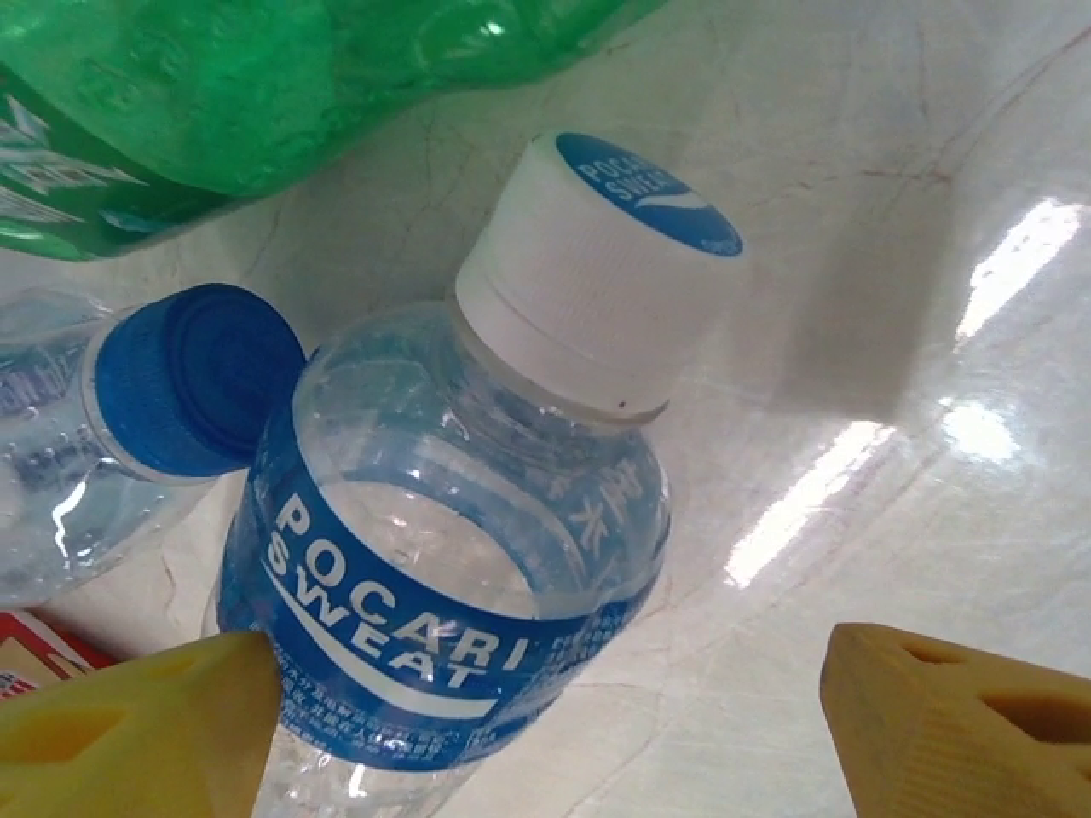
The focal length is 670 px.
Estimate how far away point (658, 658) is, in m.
0.157
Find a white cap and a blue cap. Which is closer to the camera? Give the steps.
White cap: pixel (597, 273), depth ≈ 7.2 cm
Blue cap: pixel (195, 370), depth ≈ 10.9 cm
Depths: 7.2 < 10.9
Answer: white cap
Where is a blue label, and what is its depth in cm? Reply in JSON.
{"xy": [406, 677], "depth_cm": 8.4}
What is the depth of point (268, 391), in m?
0.119
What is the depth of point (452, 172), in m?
0.114
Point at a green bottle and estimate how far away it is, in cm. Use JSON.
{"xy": [154, 111], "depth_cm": 7.0}
